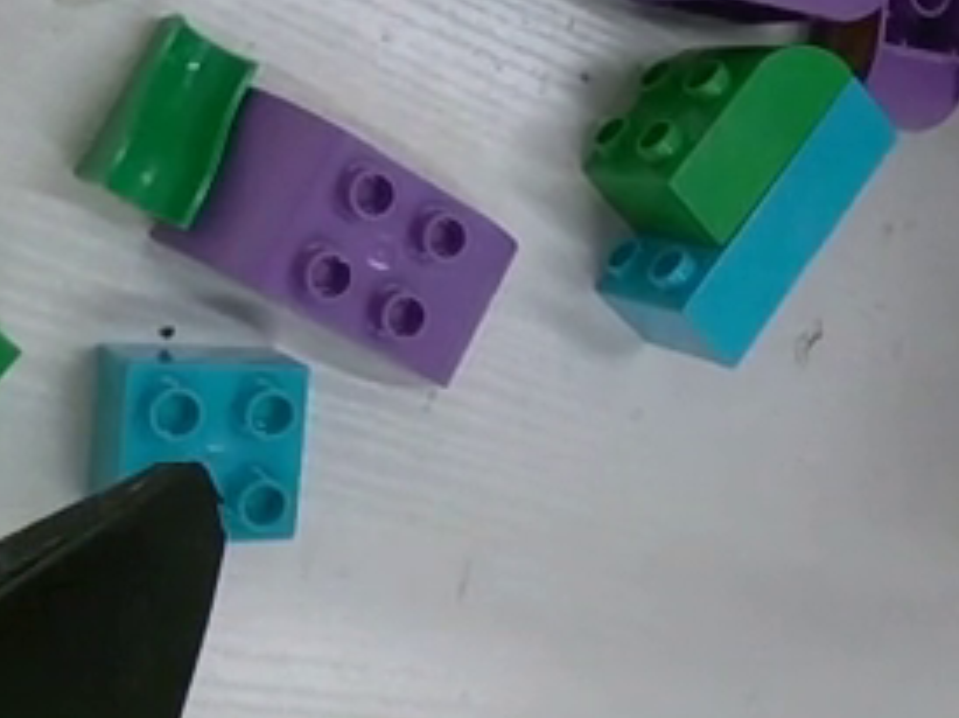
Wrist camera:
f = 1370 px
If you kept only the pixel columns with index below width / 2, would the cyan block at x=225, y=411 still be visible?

Yes.

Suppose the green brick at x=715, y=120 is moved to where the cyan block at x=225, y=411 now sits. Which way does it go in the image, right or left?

Left.

